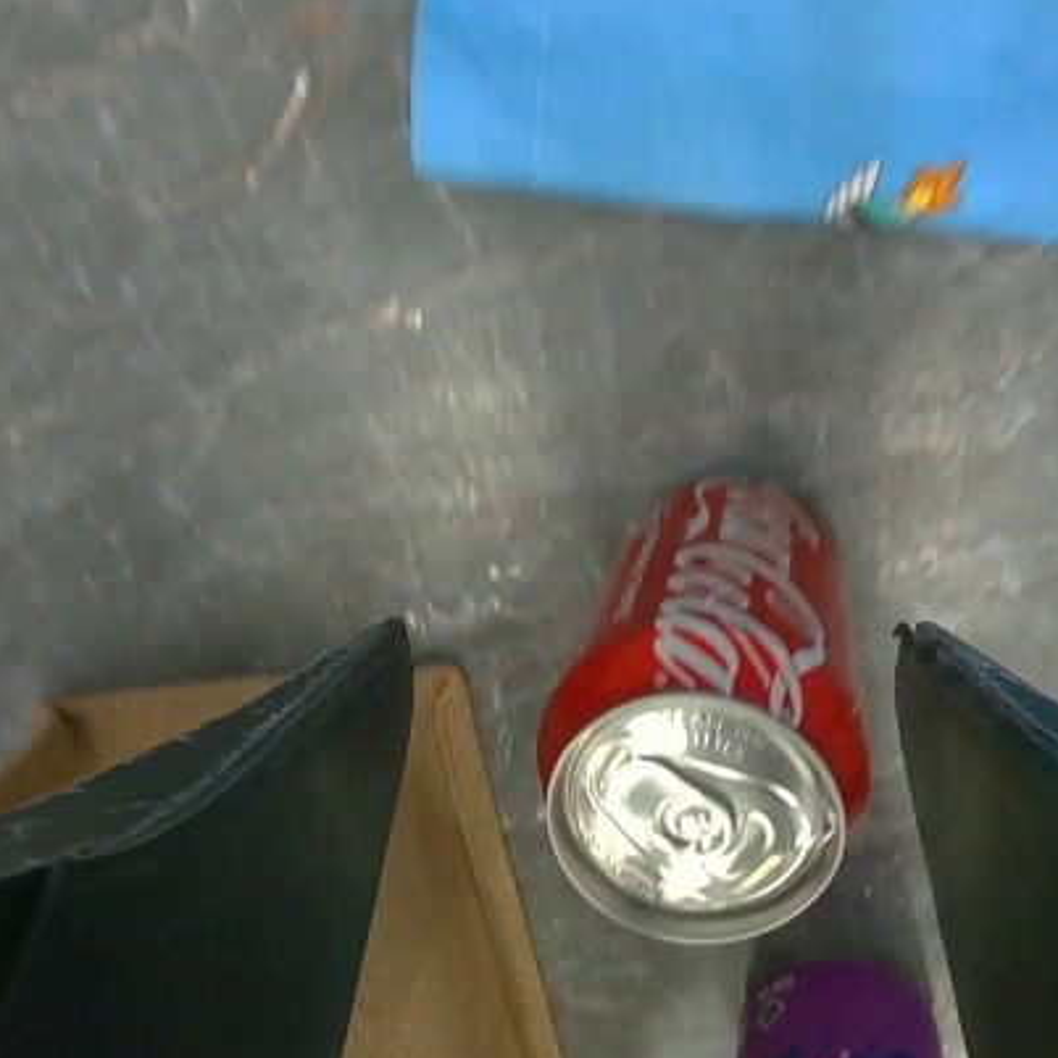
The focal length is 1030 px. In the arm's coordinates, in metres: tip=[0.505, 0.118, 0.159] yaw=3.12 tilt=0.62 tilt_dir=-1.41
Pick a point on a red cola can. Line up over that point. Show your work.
Red cola can: at (701, 730)
Spot straight below the gripper: (712, 488)
Gap right in the image ≈ 0.006 m
Gap up in the image ≈ -0.024 m
Image right, in the arm's axes = (cos(yaw), sin(yaw)) = (cos(3.12), sin(3.12)) = (-1.000, 0.022)
Image up, in the arm's axes = (-sin(yaw), cos(yaw)) = (-0.022, -1.000)
Move = gap right · image right + gap up · image up = 0.006 · (-1.000, 0.022) + (-0.024) · (-0.022, -1.000) = (-0.005, 0.024) m
New position = tip + move = (0.505, 0.118) + (-0.005, 0.024) = (0.500, 0.142) m
Length of the move = √((-0.005)² + 0.024²) = 0.025 m
Lined up to begin with (within 0.02 m)? 0.025 ≥ 0.02, so no
